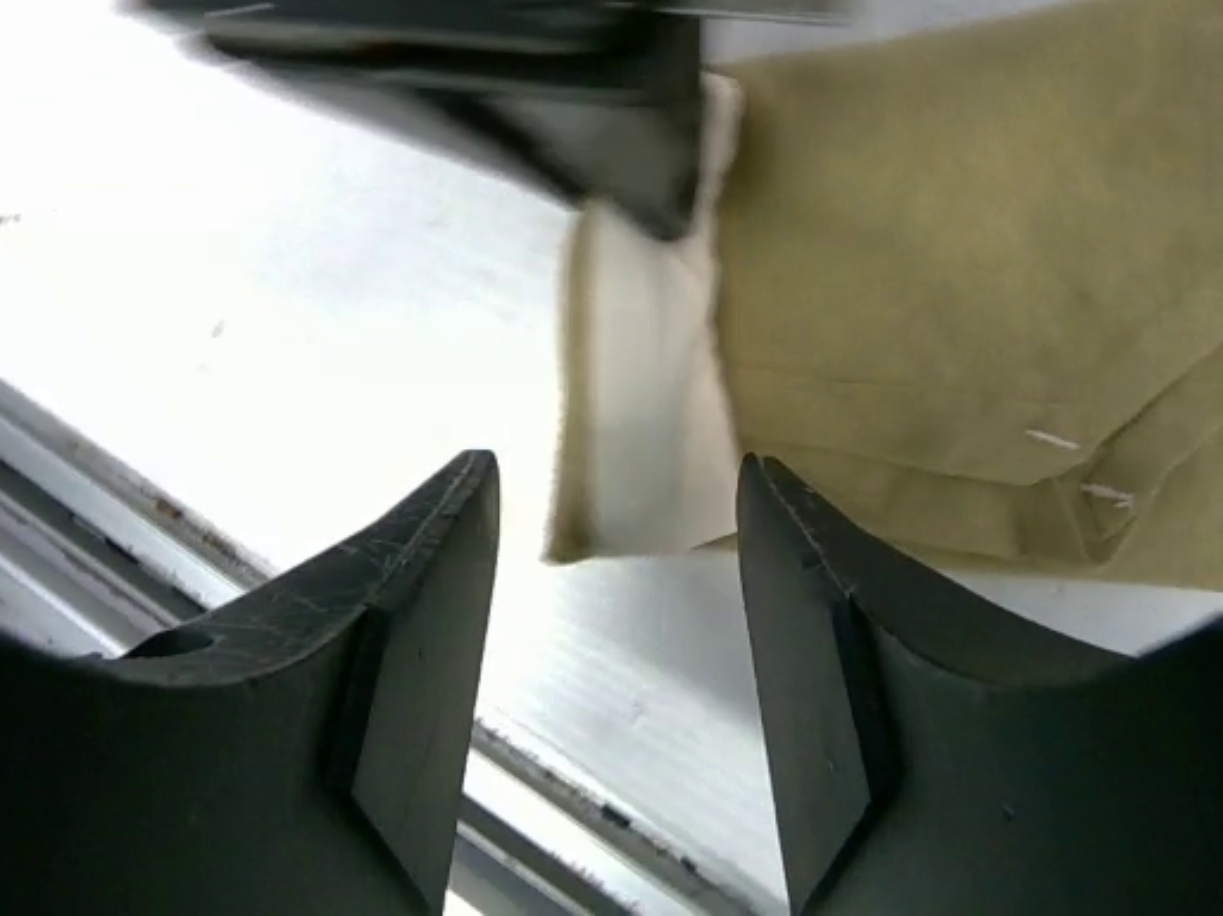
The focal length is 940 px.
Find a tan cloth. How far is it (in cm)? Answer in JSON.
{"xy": [1055, 260], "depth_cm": 16.1}
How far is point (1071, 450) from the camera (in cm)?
15.7
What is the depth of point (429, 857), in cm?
10.0
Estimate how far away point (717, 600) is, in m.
0.18
